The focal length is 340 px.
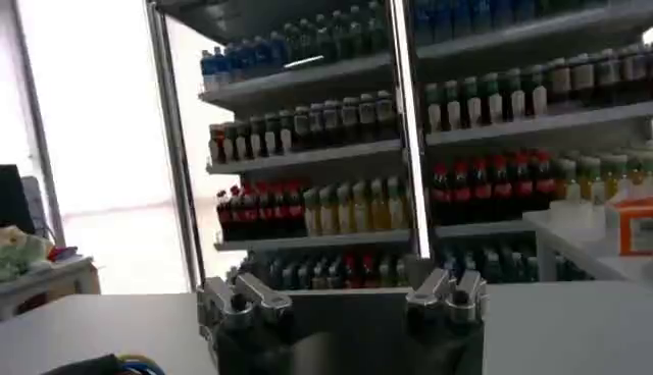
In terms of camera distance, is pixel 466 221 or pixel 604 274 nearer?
pixel 604 274

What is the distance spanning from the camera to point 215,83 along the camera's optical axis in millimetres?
1601

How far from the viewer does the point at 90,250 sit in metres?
2.687

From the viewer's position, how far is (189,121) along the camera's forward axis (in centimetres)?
229.1

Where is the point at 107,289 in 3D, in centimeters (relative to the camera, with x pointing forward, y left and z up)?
(267.8, 178.3, -76.7)

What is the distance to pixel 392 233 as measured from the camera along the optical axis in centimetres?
134.2

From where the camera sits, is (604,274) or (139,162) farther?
(139,162)

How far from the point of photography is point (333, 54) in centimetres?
144.0

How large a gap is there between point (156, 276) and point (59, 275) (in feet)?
4.571

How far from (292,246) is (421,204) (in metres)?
0.586

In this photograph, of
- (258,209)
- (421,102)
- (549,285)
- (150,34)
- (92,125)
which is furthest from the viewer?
(92,125)

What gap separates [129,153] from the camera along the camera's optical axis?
8.156ft

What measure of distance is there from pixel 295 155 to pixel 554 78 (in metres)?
1.014

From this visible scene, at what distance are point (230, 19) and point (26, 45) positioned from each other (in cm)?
217.6

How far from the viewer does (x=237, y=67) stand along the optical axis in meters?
1.551

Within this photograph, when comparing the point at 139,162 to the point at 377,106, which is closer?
the point at 377,106

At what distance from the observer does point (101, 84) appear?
248.4 cm

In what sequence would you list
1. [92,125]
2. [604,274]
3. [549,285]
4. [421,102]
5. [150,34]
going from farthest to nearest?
[92,125]
[150,34]
[421,102]
[604,274]
[549,285]

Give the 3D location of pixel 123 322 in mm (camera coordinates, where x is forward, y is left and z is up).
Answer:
(627, 387, -241)

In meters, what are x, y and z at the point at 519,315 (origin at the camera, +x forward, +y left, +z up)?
(0.469, -0.266, -0.170)

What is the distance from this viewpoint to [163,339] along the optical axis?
21.21 inches

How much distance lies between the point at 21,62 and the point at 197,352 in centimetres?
332.1

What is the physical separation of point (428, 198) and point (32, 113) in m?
3.149
